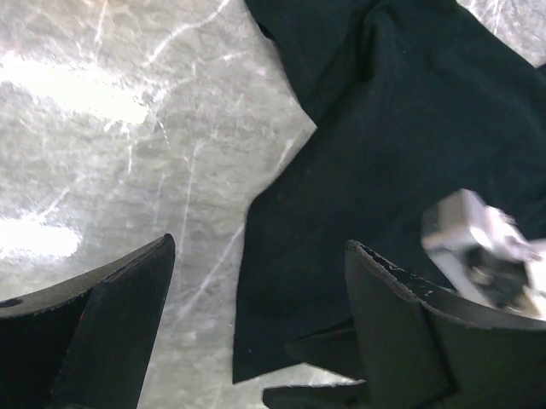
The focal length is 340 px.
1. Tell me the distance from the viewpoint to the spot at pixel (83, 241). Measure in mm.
243 mm or so.
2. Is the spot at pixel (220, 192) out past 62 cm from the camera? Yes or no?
no
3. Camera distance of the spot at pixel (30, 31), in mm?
It's roughly 213 mm from the lens.
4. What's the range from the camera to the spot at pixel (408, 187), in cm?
Around 36.6 cm.
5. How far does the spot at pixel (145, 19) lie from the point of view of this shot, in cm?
23.9 cm or so.
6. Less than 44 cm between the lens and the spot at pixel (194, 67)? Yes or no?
yes
